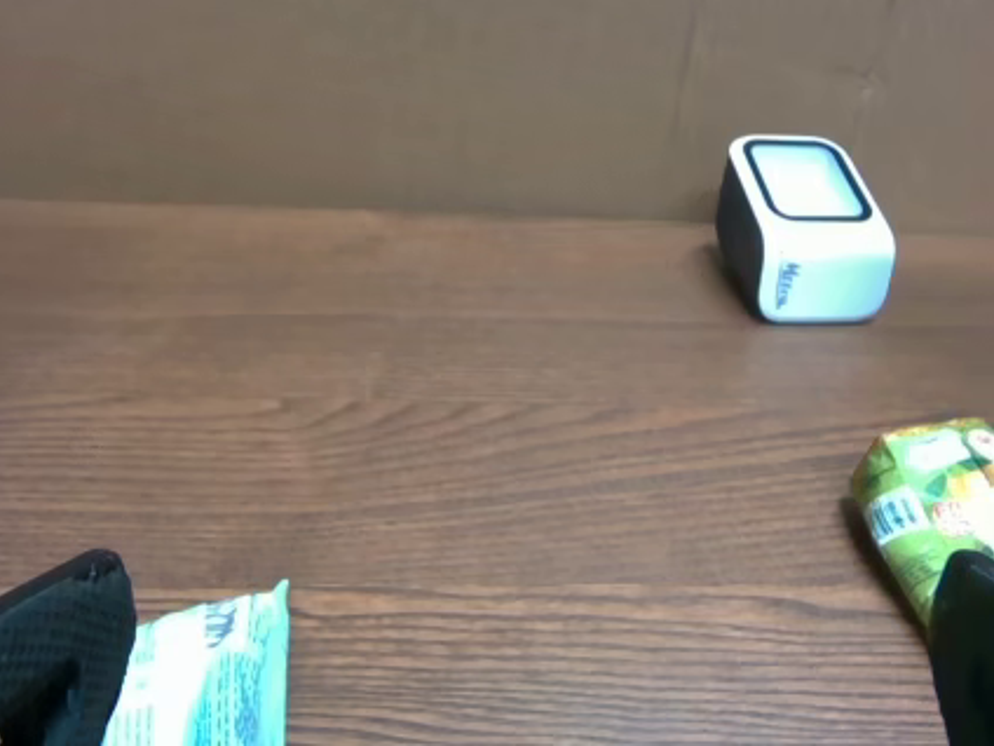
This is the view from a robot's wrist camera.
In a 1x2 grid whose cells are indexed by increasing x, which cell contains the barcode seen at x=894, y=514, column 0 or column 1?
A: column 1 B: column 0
A
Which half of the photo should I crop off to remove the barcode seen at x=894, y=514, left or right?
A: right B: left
A
